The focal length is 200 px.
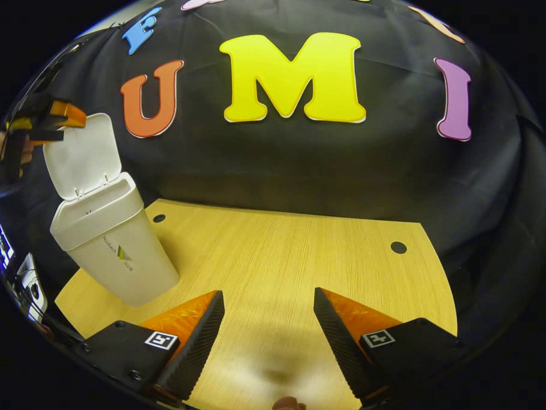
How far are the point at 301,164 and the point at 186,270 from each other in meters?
0.430

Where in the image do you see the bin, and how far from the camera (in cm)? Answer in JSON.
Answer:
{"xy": [116, 256], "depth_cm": 24.7}

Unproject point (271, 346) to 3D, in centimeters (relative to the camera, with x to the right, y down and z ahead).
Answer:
(-0.1, 28.4, 25.5)

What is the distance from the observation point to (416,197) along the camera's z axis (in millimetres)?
472

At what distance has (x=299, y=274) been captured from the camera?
41.1 centimetres

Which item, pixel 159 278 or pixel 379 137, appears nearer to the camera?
pixel 159 278

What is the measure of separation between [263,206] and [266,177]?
0.124 m

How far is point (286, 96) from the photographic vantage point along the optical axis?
38.8cm

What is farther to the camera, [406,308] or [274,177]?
[274,177]

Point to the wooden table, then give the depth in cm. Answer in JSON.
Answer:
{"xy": [293, 256], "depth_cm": 46.1}

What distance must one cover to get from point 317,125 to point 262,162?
186mm

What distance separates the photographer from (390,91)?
31.1cm

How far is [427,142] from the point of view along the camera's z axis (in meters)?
0.355

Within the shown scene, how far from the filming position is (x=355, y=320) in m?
0.088

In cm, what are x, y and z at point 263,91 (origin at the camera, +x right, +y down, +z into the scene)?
(-2.2, -31.1, 39.1)

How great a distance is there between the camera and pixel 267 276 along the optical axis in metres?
0.406

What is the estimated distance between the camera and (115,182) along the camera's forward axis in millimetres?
346

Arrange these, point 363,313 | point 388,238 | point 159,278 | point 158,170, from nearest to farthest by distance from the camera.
point 363,313 < point 159,278 < point 388,238 < point 158,170

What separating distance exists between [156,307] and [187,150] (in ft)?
1.651
